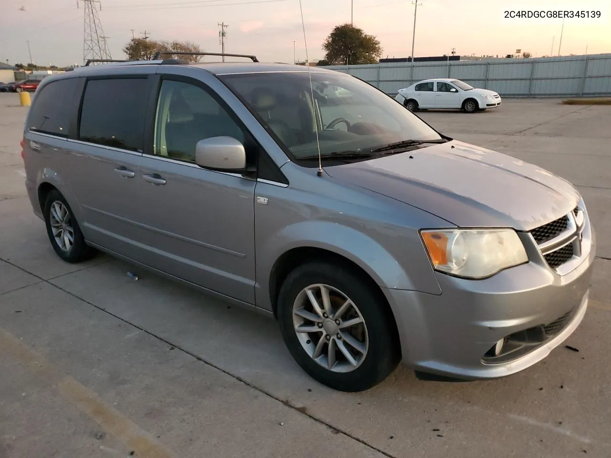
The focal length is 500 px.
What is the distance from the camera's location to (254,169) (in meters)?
2.94

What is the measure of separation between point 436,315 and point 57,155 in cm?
377

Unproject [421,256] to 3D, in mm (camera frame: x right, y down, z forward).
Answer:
(535, 127, 2312)

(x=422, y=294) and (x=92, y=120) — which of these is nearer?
(x=422, y=294)

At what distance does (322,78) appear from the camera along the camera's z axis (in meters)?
3.80

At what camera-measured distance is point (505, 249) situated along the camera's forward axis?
234 cm

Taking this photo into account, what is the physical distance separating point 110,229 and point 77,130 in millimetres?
965

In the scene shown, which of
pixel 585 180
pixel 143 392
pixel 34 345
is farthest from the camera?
pixel 585 180

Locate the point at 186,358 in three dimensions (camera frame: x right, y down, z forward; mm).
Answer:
(-766, 834, 3219)

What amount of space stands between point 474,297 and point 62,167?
3.80m

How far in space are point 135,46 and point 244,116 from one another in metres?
75.3

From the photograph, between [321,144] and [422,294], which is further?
[321,144]

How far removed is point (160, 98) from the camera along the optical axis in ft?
11.7

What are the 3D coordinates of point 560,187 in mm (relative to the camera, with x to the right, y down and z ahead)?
(1529, -248, 3004)

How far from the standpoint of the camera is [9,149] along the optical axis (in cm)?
1293

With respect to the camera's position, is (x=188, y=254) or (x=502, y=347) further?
(x=188, y=254)

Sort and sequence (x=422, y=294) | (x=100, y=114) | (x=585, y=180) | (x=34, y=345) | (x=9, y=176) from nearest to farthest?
(x=422, y=294) < (x=34, y=345) < (x=100, y=114) < (x=585, y=180) < (x=9, y=176)

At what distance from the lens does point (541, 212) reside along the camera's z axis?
2568 mm

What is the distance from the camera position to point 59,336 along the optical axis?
11.6ft

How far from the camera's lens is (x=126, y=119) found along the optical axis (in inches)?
151

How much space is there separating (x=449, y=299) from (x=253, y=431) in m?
1.19

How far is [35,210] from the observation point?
17.1 ft

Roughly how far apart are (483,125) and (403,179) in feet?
50.2
